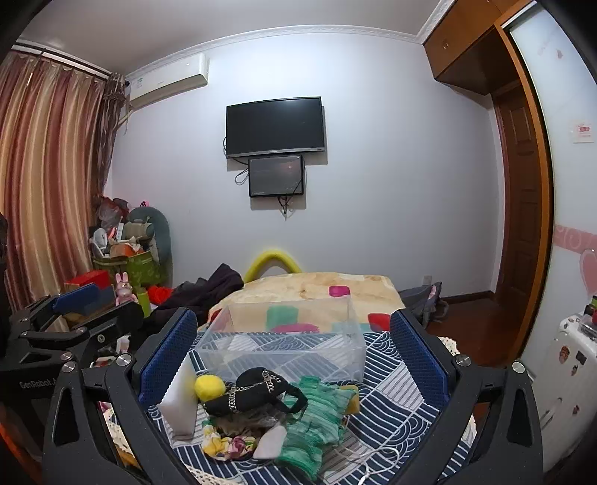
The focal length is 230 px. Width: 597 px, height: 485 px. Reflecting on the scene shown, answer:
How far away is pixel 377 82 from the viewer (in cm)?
140.6

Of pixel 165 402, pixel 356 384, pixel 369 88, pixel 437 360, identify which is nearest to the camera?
pixel 437 360

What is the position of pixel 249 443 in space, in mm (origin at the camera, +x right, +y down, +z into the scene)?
(-50, 230, 196)

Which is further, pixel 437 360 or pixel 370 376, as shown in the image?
pixel 370 376

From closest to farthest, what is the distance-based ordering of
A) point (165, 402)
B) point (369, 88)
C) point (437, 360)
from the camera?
1. point (437, 360)
2. point (165, 402)
3. point (369, 88)

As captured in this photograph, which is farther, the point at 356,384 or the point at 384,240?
the point at 384,240

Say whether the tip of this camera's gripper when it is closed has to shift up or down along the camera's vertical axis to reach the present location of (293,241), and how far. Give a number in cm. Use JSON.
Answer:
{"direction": "up", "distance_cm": 8.4}

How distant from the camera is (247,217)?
5.630ft

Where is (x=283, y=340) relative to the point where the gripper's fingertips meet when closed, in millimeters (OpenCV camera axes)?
(-19, 148, 305)

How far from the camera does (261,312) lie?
451 mm

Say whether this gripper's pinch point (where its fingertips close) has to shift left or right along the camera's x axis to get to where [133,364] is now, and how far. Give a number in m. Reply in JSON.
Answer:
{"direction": "left", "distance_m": 0.061}

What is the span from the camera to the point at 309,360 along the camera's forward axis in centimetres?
29.5

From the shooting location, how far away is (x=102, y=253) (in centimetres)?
141.3

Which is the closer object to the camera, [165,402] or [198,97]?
[165,402]

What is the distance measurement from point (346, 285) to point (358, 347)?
26.88 inches

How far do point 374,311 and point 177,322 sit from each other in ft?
2.45

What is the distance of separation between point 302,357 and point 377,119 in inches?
69.03

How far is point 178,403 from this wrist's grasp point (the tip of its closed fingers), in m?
0.22

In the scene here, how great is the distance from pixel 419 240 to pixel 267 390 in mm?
1770

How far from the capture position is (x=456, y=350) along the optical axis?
0.33 meters

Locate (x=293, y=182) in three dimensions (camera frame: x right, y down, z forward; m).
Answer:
(0.011, -0.458, 1.569)

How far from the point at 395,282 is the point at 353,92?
5.109ft

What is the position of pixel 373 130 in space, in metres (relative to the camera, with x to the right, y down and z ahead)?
(0.613, -0.887, 1.499)

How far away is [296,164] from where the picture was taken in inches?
60.67

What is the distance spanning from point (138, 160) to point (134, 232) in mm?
701

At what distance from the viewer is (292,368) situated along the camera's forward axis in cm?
30.3

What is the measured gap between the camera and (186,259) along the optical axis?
71.85 inches
